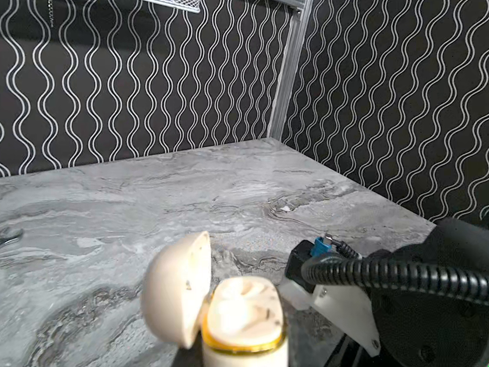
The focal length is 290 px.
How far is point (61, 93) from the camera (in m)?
0.556
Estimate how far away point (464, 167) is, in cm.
65.5
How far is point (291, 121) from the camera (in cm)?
100.1
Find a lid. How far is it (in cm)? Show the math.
Position in the image: (177, 277)
Edge pixels: (145, 276), (207, 292)
Size in the image = √((207 - 145)² + (292 - 276)²) = 64 px
True size ≈ 1.8 cm
Distance from the camera = focal length · true size / size in the image = 290 · 1.8 / 64 = 8.2 cm
